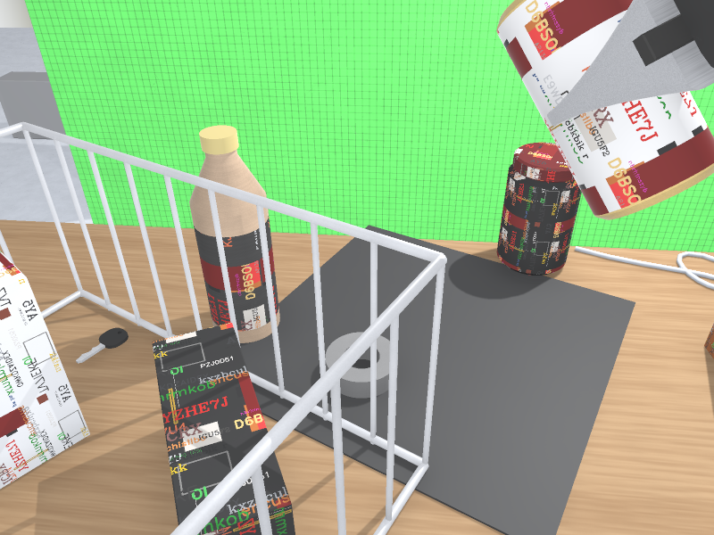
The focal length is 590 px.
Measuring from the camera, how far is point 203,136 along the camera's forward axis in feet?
1.522

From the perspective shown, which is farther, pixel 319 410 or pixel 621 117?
pixel 319 410

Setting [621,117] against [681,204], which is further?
[681,204]

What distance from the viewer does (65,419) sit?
0.445m

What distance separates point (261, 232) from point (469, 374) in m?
0.233

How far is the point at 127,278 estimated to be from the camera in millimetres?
548

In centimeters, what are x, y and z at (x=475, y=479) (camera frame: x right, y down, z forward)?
(8.7, 15.6, 43.0)

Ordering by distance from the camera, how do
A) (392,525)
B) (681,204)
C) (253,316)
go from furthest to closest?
(681,204)
(253,316)
(392,525)

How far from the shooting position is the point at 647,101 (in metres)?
0.275

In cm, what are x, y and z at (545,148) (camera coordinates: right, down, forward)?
(19.7, -12.4, 61.0)

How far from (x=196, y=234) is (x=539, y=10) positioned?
13.05 inches

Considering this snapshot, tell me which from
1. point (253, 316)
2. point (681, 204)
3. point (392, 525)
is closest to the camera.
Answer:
point (392, 525)

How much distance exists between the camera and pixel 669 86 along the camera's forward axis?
0.196m

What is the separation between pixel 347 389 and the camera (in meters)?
0.494

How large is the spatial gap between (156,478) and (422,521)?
198 millimetres

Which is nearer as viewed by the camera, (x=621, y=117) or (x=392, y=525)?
(x=621, y=117)

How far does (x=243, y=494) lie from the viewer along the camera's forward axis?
32.3 centimetres

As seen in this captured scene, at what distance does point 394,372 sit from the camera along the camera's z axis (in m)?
0.317

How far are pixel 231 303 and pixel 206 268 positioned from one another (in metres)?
0.064

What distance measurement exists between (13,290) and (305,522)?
248 millimetres

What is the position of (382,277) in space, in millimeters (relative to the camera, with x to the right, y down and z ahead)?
(28, 11, 642)

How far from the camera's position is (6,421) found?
41.0cm

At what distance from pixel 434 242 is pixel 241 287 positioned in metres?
0.273
